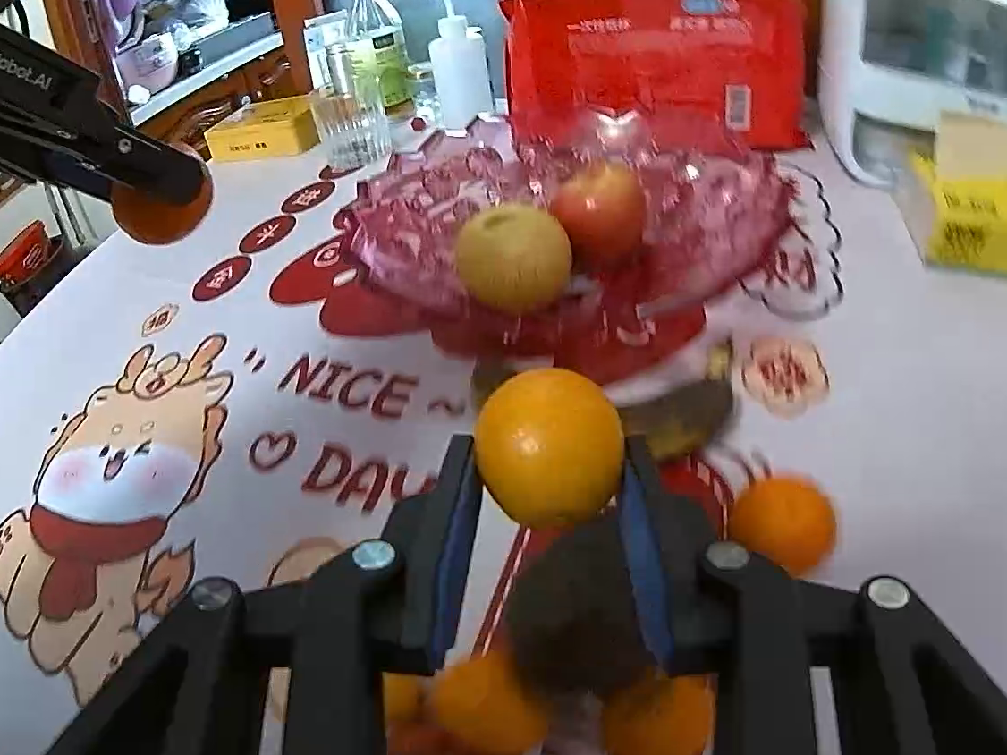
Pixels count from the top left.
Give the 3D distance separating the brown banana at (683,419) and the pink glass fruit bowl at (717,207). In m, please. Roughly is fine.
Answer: 0.17 m
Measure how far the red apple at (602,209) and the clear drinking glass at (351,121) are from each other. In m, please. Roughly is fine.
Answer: 0.34 m
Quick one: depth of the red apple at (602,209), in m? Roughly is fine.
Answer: 0.33 m
